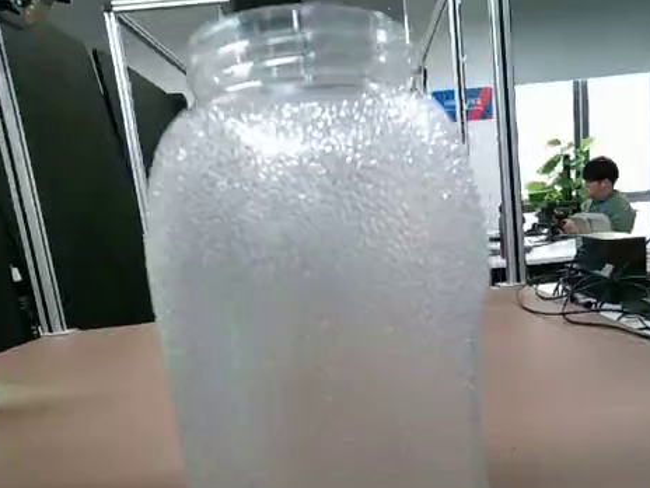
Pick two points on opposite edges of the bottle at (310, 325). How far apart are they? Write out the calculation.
Physical span ≈ 7.5 cm
Edge pixels: (160, 332), (480, 318)
Apparent span = √((480 - 160)² + (332 - 318)²) = 320 px
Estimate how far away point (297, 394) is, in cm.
11.5
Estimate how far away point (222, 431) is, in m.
0.121
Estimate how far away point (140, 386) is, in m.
0.758
